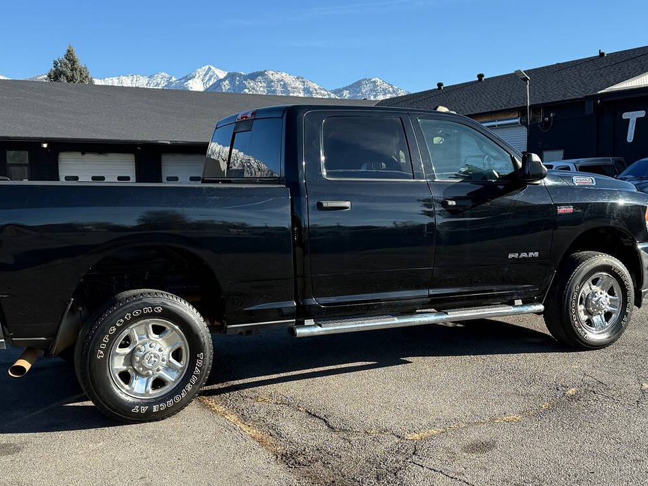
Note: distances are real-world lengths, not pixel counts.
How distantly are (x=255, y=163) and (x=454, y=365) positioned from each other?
226cm

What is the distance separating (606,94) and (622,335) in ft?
75.9

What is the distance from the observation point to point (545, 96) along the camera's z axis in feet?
101

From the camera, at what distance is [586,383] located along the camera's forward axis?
504cm

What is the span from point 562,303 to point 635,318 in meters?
1.80

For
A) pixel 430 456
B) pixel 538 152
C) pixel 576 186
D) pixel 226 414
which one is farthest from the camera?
pixel 538 152

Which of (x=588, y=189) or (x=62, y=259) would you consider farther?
(x=588, y=189)

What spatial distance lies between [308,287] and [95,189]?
156cm

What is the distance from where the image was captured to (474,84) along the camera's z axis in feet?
127

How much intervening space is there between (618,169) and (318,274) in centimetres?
1812

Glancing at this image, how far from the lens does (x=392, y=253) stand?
16.4 ft

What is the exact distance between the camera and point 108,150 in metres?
28.0

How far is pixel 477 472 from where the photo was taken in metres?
3.58

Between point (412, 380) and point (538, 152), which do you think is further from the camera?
point (538, 152)

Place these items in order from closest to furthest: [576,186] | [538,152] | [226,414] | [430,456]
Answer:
[430,456] < [226,414] < [576,186] < [538,152]

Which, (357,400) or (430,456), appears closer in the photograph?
(430,456)

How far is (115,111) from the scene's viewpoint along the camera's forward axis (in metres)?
30.1

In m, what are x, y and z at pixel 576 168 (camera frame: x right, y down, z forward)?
(7.14, -2.10, 19.70)

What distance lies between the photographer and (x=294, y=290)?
4.78 meters

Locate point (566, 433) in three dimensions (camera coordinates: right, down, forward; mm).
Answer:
(1426, 1123, 4090)

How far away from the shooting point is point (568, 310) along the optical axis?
18.9ft

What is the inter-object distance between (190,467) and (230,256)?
141 cm

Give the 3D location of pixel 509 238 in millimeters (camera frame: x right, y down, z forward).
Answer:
(1464, -33, 5502)
